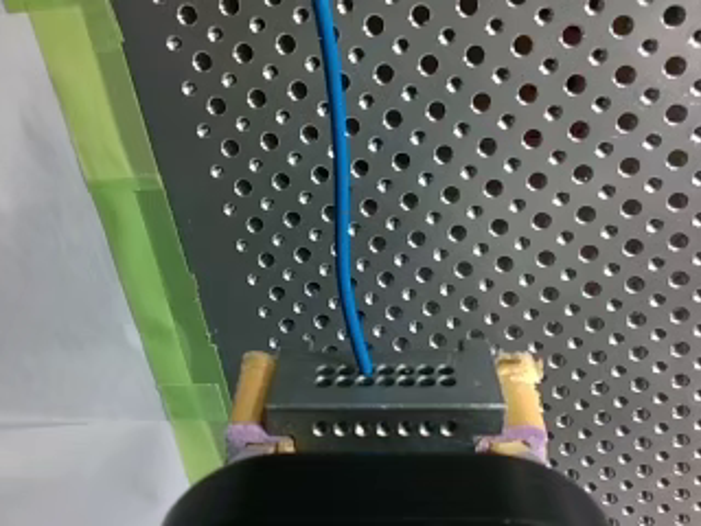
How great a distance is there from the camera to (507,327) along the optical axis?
339 mm

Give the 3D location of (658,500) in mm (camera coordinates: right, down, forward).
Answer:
(178, 138, 373)

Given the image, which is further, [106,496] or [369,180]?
[106,496]

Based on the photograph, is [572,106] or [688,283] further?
[688,283]

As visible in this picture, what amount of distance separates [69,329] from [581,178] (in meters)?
0.297

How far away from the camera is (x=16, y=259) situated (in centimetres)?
38.0

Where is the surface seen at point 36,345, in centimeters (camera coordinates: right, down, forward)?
(-19.0, 5.0, 40.8)

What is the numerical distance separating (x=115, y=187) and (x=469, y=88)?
18.3cm

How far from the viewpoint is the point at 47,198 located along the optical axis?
1.166ft

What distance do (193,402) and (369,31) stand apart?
0.236 m

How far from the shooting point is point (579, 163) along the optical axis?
296 millimetres

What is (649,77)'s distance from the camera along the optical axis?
27.6cm

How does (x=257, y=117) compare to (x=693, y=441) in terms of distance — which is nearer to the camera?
(x=257, y=117)

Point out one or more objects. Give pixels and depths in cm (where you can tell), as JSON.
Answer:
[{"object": "table", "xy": [623, 220], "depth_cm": 30.4}, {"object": "blue cable", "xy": [340, 187]}, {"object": "dark little connector", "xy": [384, 399]}]

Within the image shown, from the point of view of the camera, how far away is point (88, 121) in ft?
1.076

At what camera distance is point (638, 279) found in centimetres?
32.0

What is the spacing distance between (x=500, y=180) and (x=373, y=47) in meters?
0.083

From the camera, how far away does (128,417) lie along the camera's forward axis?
414 mm
